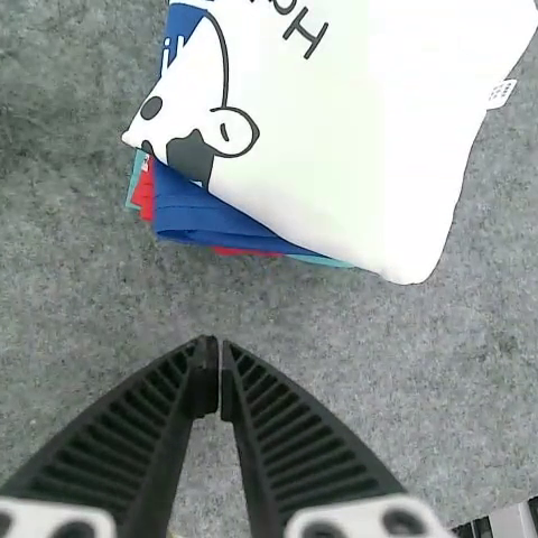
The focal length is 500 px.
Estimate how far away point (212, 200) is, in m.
0.22
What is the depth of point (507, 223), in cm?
32.0
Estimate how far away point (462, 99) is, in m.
0.23
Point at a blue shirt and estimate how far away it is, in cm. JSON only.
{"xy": [210, 213], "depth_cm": 22.0}
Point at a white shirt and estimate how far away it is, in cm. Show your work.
Position in the image: (354, 123)
Edge pixels: (196, 30), (470, 146)
Span in the image = √((470 − 196)² + (146 − 30)²) = 298 px
Physical span ≈ 13.0 cm
Distance from the camera = focal length × physical span ÷ span in the image = 500 × 13.0 ÷ 298 = 21.8 cm
